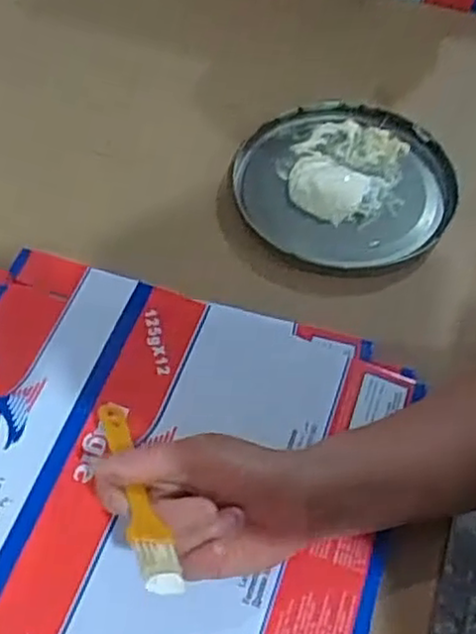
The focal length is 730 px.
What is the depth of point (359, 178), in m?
0.56
